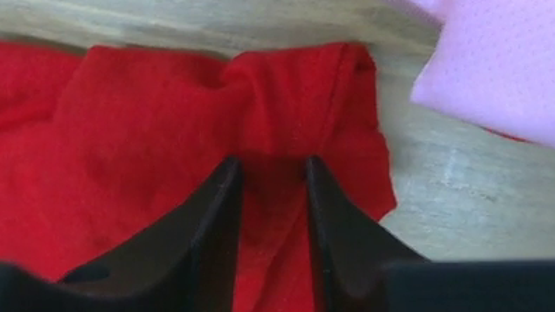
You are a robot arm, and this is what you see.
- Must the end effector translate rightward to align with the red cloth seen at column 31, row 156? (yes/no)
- No
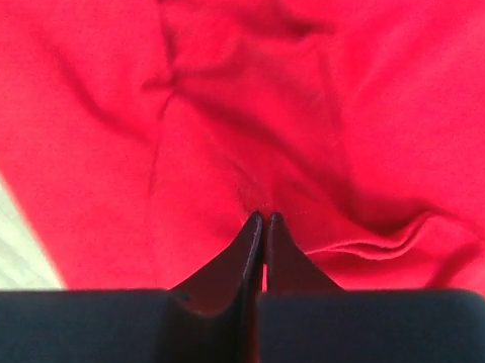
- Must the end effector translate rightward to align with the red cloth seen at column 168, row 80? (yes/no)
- No
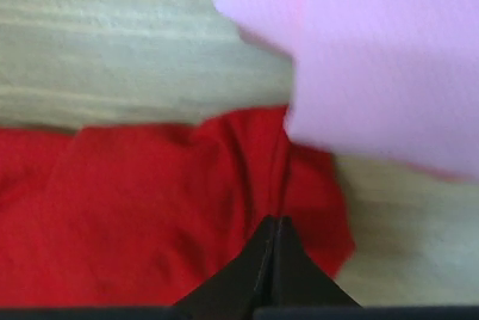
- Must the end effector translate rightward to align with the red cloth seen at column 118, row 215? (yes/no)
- No
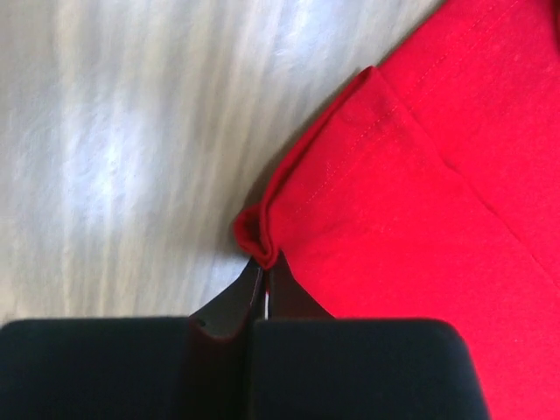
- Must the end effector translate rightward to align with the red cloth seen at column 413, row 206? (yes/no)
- Yes
